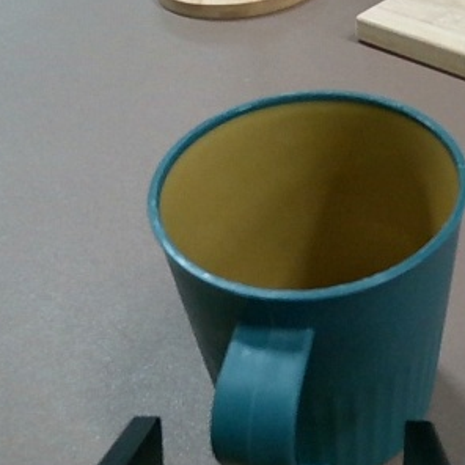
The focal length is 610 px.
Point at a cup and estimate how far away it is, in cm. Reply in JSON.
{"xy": [307, 208], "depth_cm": 21.7}
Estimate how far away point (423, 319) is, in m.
0.152
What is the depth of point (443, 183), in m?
0.167
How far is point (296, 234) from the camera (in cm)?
22.4
